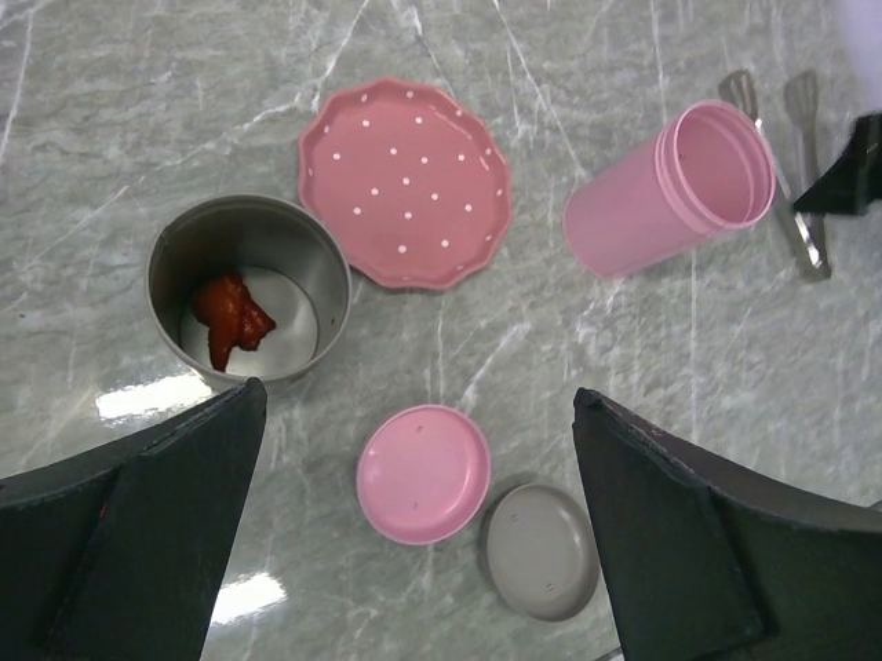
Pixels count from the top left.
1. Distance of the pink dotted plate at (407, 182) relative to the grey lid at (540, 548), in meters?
0.349 meters
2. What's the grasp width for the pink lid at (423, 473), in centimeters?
11.1 centimeters
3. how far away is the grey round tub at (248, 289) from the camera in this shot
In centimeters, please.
It's 42.1 centimeters away.
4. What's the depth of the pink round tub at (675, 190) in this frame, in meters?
I'd say 0.418 meters.
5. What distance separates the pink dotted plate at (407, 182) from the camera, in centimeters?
48.8 centimeters or so.
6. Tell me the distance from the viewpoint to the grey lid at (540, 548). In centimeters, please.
It's about 47.7 centimeters away.
